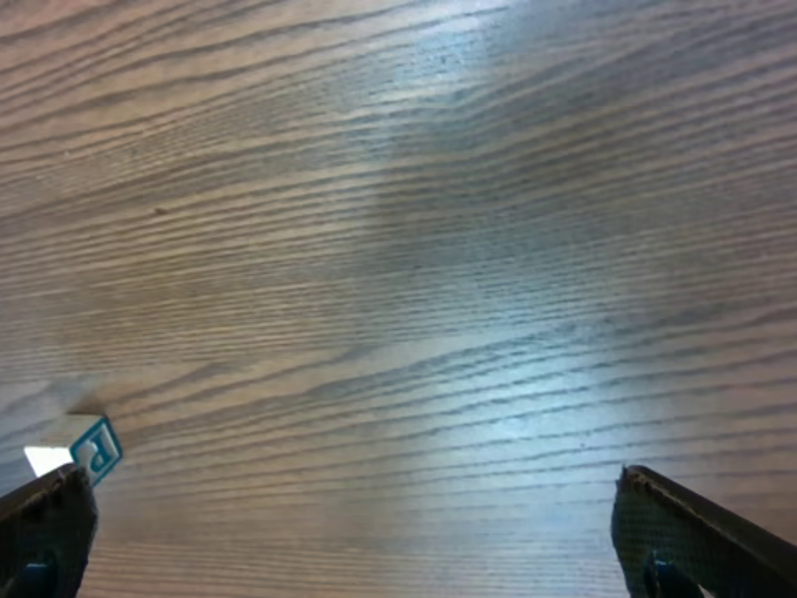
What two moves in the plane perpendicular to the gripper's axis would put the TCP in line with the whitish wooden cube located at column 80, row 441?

14.0 cm left; 11.1 cm down

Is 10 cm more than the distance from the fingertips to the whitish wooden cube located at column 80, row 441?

no

